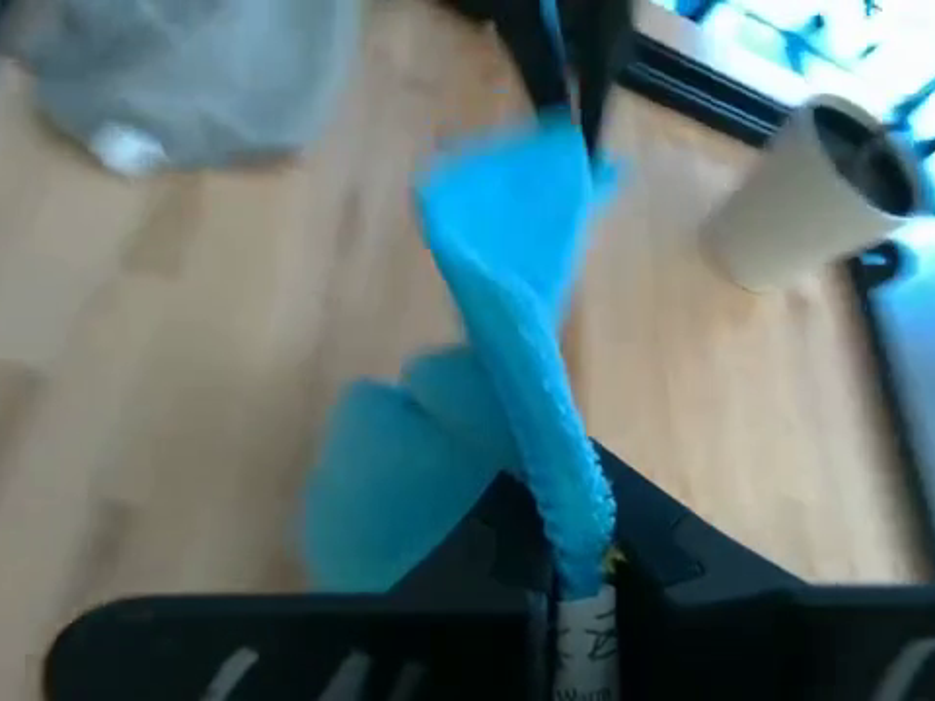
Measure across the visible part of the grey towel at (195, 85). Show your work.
True size ≈ 18.8 cm
Edges: (37, 85), (337, 85)
Size in pixels = 337 − 37 = 300 px
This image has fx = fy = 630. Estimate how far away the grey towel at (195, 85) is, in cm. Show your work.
Distance = focal length × true size ÷ size in pixels = 630 × 18.8 ÷ 300 = 39.5 cm
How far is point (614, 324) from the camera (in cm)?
49.6
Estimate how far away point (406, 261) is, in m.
0.44
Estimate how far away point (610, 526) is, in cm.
7.3
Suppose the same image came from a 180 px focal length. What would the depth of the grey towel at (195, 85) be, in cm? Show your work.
Distance = focal length × true size ÷ size in pixels = 180 × 18.8 ÷ 300 = 11.3 cm
